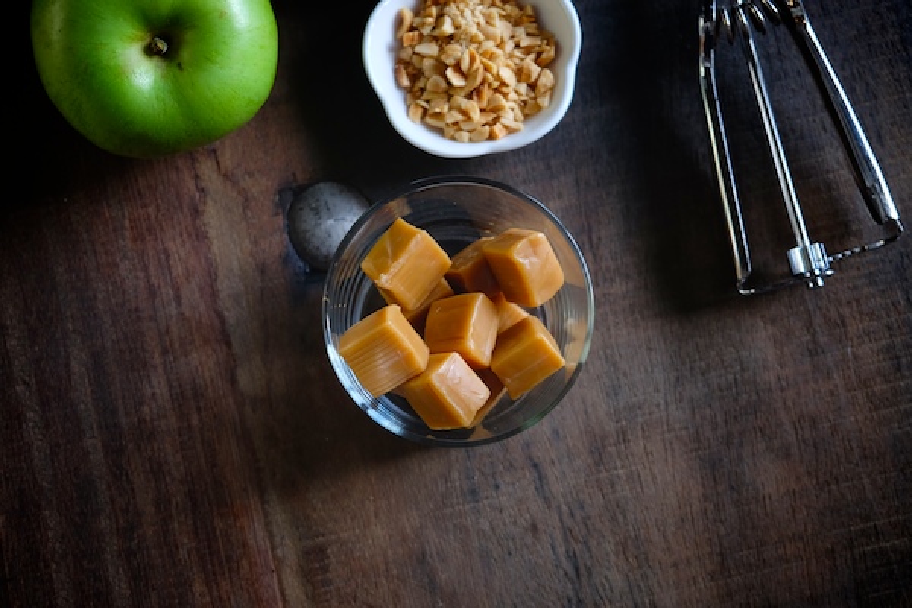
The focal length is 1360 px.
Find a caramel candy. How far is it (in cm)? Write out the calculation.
Location: (383, 350)
Endpoints: (341, 338), (426, 364)
Size in the image = sqrt((426 - 341)**2 + (364 - 338)**2) = 89 px
Real size ~ 2.5 cm
Depth = focal length * real size / size in the image = 1360 * 2.5 / 89 = 38.2 cm
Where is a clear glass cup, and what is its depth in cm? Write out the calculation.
Location: (453, 231)
Endpoints: (374, 207), (557, 405)
Size in the image = sqrt((557 - 374)**2 + (405 - 207)**2) = 270 px
Real size ~ 8.1 cm
Depth = focal length * real size / size in the image = 1360 * 8.1 / 270 = 40.8 cm
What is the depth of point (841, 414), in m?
0.425
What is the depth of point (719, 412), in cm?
42.3
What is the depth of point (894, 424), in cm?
42.5
